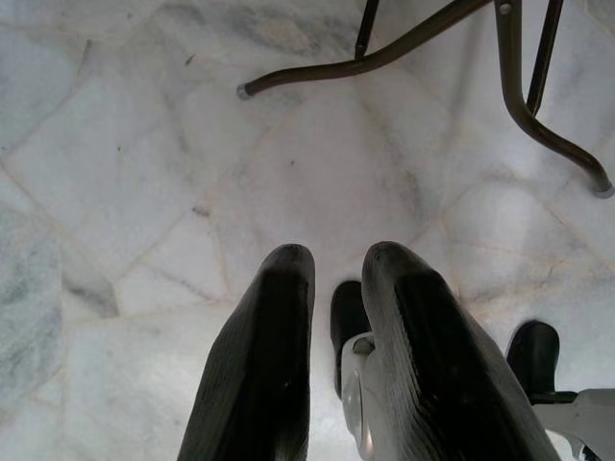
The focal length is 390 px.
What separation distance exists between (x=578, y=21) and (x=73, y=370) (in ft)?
3.543

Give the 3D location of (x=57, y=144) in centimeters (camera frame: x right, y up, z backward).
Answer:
(-46.8, 15.9, -71.6)

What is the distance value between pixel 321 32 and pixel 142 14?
341mm

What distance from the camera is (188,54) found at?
0.716 meters

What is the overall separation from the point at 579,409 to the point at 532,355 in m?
0.194

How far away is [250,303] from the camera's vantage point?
0.075m

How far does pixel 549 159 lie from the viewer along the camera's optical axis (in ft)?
2.207

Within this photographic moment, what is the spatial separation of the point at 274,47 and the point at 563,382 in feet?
2.505

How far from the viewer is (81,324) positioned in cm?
68.2

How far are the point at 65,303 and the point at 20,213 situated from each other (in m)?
0.187

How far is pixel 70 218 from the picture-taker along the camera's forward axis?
2.298 feet

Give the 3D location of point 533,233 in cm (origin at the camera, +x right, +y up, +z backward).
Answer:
(38.0, -0.6, -66.0)

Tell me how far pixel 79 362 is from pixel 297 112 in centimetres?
58.2

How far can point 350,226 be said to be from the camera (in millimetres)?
672

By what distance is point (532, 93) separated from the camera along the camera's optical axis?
54.6 centimetres

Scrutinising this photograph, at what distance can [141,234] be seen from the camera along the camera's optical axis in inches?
27.11

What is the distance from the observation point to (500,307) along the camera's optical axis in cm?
65.3

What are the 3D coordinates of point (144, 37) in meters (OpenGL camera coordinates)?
(-0.311, 0.361, -0.727)
